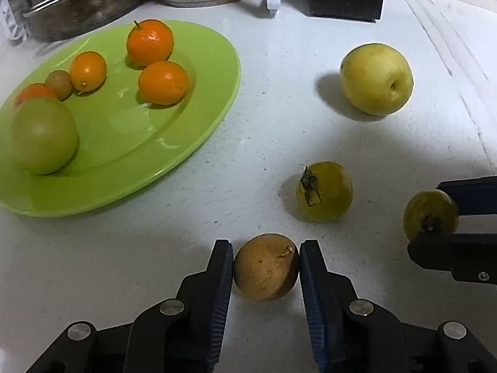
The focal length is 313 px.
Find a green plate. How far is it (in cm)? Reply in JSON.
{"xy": [188, 139], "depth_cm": 17.0}
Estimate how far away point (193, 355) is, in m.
0.066
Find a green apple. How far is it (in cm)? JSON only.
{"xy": [44, 136], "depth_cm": 15.0}
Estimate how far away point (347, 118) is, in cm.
20.7
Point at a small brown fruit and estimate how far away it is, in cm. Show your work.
Position in the image: (266, 267)
Endpoints: (266, 233), (266, 301)
Size in the image = 301 - 233 = 68 px
True size ≈ 2.6 cm
Distance from the camera = focal length * true size / size in the image = 313 * 2.6 / 68 = 12.0 cm
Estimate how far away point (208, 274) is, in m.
0.098
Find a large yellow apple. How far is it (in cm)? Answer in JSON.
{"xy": [376, 79], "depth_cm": 17.9}
